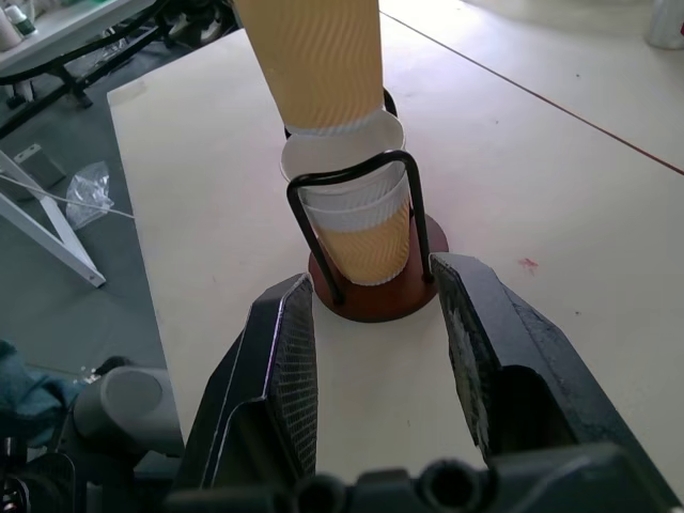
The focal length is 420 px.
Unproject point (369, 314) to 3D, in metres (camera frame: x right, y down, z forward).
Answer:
(0.021, 0.039, 0.282)

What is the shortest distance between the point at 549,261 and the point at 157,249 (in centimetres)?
31.1

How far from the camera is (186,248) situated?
357 millimetres

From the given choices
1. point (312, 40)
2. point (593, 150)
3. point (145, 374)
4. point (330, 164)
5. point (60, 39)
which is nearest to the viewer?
point (312, 40)

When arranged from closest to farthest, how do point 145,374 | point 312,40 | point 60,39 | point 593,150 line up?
point 312,40 < point 593,150 < point 145,374 < point 60,39

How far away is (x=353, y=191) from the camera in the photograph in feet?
0.71

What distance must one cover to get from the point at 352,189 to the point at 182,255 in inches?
7.73

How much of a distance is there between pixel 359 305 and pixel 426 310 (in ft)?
0.15

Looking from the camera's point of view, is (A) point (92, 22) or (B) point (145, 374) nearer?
(B) point (145, 374)

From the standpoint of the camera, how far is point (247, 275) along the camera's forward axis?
0.33 metres

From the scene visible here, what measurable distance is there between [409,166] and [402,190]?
0.072ft

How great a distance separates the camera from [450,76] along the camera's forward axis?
44.8 cm

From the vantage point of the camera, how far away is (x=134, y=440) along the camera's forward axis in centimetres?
41.3

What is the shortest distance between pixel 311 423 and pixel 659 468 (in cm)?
21.6

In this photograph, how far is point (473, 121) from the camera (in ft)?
1.30

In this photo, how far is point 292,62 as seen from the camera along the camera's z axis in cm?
17.1

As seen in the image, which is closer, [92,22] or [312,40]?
[312,40]

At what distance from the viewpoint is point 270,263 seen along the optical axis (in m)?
0.33

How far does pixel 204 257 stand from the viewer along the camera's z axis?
1.141 feet

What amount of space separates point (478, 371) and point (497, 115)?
38.3cm

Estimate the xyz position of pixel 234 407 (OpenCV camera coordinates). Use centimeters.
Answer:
(-1.5, 2.2, 6.2)

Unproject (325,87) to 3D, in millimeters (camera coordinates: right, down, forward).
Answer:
(-5, -72, 180)

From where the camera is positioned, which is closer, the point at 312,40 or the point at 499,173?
the point at 312,40
